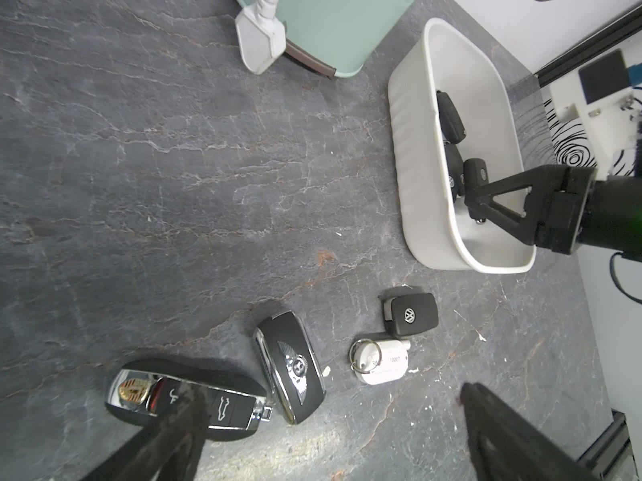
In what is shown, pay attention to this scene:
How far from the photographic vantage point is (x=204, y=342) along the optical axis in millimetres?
167

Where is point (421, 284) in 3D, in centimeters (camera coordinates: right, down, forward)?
(10.6, 4.4, 27.7)

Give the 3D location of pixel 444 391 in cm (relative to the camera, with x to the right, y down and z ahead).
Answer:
(12.6, 14.3, 26.5)

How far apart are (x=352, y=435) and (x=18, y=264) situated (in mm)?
224

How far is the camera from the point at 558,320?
0.44m

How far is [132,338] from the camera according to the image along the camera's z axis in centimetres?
15.1

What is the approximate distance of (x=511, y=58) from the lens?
55.7 cm

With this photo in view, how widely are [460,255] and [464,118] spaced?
23.9 centimetres

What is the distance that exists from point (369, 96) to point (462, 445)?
35.3cm

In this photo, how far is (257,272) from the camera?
192 mm

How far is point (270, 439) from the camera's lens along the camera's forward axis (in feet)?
0.57

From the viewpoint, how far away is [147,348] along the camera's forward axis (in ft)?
0.50

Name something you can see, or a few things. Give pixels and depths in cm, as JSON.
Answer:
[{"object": "Bentley key", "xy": [289, 366], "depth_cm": 17.1}, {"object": "Porsche key", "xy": [185, 400], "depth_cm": 8.5}, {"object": "white tag", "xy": [381, 362], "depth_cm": 21.5}]

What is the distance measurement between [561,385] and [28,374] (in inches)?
23.49

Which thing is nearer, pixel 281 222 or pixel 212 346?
pixel 212 346

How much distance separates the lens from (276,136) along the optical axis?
22.2cm

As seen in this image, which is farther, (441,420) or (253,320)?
(441,420)

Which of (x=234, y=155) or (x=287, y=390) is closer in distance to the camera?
(x=287, y=390)
